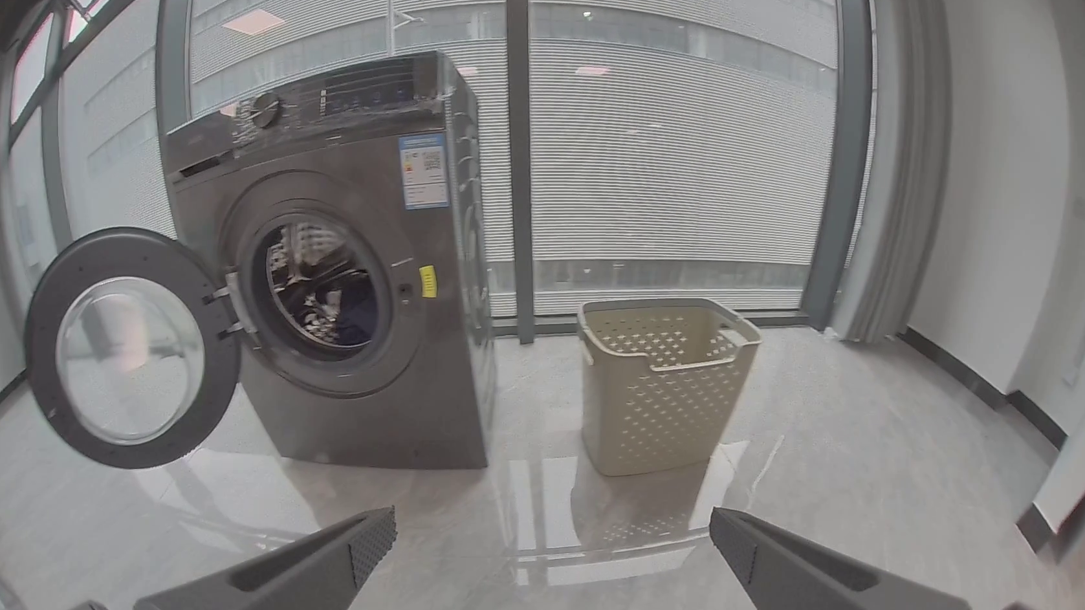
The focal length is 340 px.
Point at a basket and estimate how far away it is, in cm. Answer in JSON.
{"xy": [665, 403], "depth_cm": 65.0}
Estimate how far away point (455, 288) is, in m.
0.55
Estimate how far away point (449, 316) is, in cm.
56.8
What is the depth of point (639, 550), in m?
0.59
